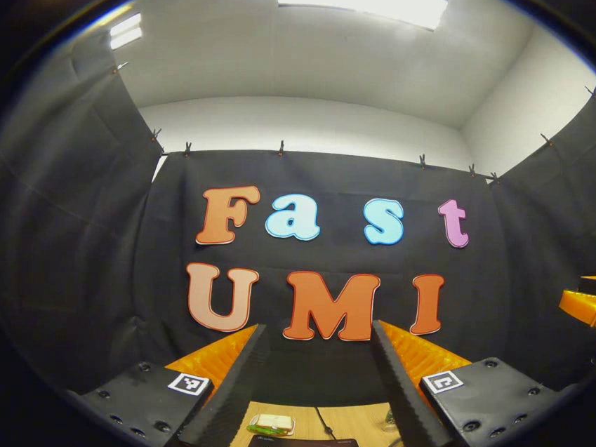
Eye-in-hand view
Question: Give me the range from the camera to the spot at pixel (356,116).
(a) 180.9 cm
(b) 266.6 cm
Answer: b

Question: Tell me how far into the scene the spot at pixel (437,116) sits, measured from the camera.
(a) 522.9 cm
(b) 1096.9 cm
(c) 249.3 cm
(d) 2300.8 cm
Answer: c

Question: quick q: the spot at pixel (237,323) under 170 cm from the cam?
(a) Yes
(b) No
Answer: a

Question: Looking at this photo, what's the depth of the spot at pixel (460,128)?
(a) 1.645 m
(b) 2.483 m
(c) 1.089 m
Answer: b

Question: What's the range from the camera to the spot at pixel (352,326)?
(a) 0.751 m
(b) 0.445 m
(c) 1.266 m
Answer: a

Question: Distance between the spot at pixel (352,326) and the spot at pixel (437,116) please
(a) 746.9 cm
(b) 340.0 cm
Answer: b

